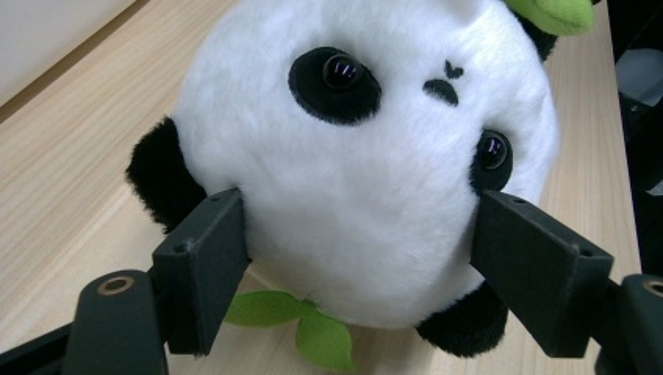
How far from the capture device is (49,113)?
0.630 ft

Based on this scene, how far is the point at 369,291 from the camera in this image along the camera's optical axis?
97mm

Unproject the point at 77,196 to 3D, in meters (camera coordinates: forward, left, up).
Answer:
(0.168, 0.127, -0.004)

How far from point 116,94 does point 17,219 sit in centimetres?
8.7

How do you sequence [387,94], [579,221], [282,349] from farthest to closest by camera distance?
1. [579,221]
2. [282,349]
3. [387,94]

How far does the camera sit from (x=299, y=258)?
0.320 ft

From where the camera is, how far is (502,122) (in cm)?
9.5

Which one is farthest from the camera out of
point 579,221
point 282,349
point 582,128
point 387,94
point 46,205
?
point 582,128

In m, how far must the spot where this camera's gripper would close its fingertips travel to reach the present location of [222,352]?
0.086

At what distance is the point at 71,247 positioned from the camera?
0.155 m

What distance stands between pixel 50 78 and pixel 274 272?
8.30 inches

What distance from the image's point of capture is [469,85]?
8.8 centimetres

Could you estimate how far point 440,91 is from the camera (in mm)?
86

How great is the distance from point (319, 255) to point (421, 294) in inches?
1.27

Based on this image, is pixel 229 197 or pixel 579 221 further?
pixel 579 221

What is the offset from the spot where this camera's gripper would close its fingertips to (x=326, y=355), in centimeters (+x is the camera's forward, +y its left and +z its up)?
(0.9, 1.2, -5.3)

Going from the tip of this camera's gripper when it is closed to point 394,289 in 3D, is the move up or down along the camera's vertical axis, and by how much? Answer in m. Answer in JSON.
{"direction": "down", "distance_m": 0.022}

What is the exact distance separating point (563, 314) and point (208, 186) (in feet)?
0.275

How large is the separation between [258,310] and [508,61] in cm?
9.6

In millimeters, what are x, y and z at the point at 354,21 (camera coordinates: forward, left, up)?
(89, -6, 44)

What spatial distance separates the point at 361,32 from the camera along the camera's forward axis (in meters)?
0.089

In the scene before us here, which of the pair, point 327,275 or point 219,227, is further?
point 327,275

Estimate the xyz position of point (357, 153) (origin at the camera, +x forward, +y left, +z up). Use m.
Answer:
(0.086, -0.006, 0.009)

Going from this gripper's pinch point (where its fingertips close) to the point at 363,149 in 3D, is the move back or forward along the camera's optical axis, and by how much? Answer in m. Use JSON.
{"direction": "back", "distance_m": 0.028}

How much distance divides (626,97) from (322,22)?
5.681ft

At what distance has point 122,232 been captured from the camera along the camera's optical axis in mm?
161

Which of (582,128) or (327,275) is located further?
(582,128)
